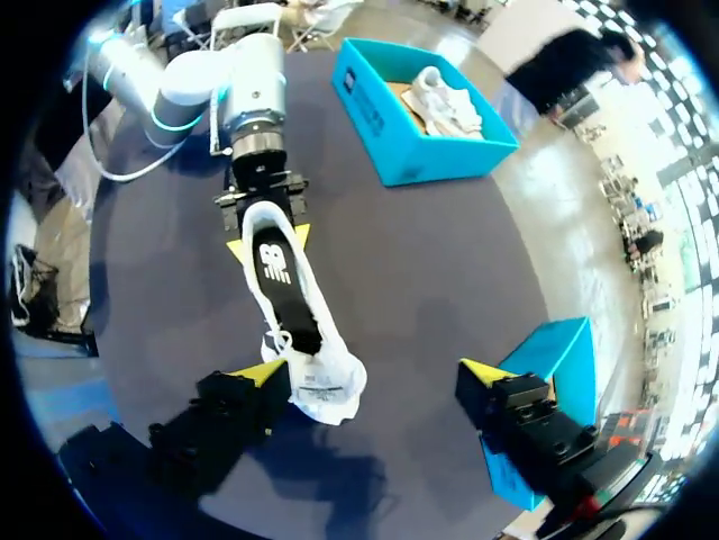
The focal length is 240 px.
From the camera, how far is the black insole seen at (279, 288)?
about 11.4 in

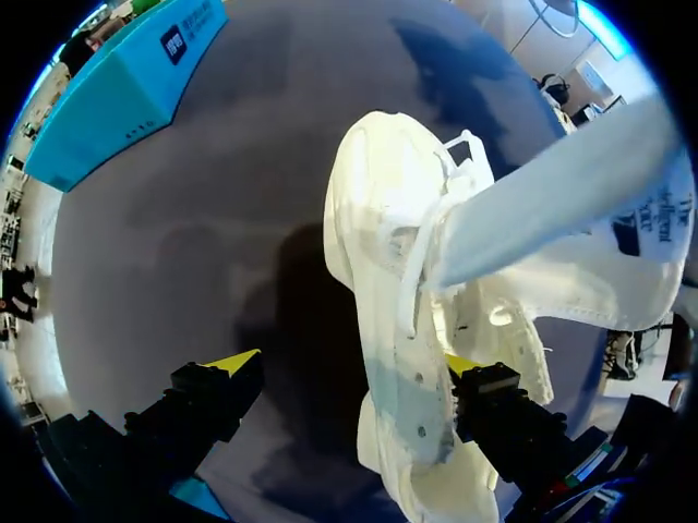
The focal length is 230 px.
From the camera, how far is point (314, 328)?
about 6.4 in

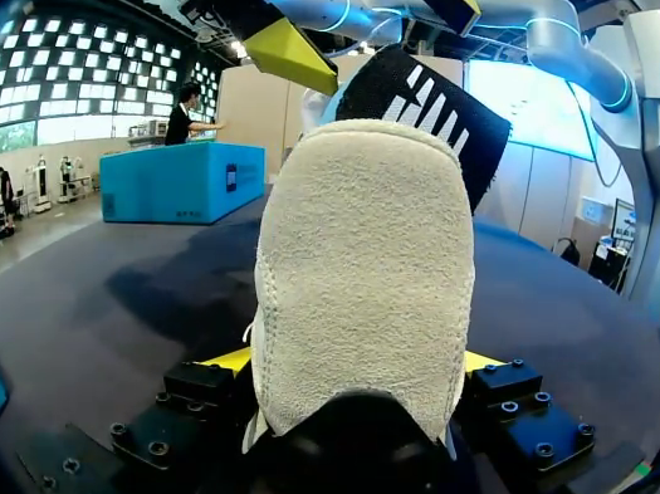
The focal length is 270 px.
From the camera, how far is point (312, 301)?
about 2.9 in

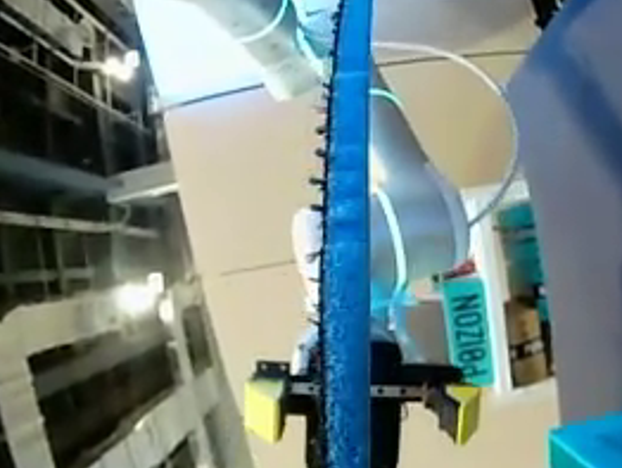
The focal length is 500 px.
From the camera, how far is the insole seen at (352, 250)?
about 3.1 in

